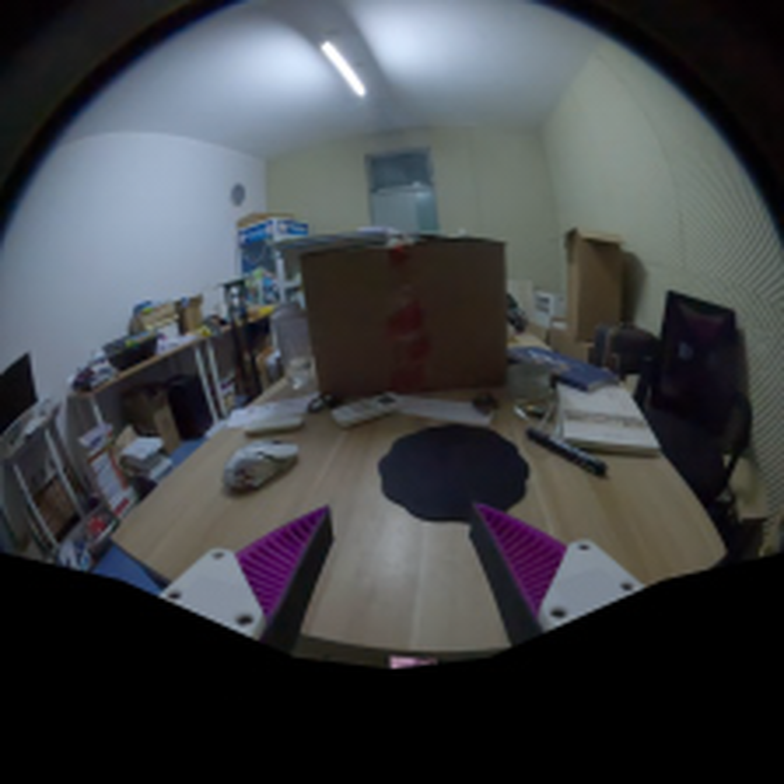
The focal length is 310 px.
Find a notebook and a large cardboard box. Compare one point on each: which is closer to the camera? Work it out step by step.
Notebook: pixel (607, 421), depth ~ 41.7 cm
Large cardboard box: pixel (428, 313), depth ~ 58.9 cm
Comparison: 41.7 < 58.9
Closer to the camera: notebook
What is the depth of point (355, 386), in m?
0.653
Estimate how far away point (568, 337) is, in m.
2.092
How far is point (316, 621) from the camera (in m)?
0.197
